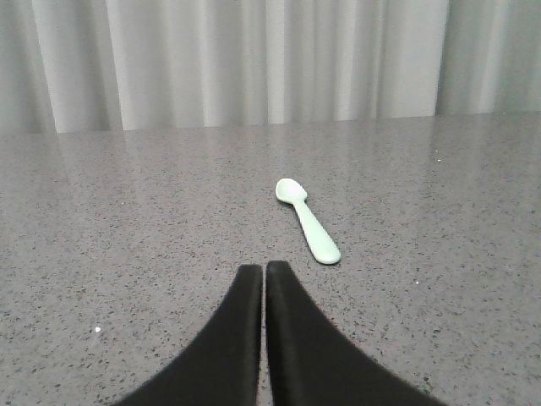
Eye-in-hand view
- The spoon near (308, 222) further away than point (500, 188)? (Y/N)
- N
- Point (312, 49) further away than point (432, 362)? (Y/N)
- Y
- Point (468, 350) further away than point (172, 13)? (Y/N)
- N
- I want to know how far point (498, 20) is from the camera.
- approx. 73 centimetres
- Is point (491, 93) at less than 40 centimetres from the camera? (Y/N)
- N
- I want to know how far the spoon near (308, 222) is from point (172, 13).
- approx. 52 centimetres
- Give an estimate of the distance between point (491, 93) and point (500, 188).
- approx. 39 centimetres
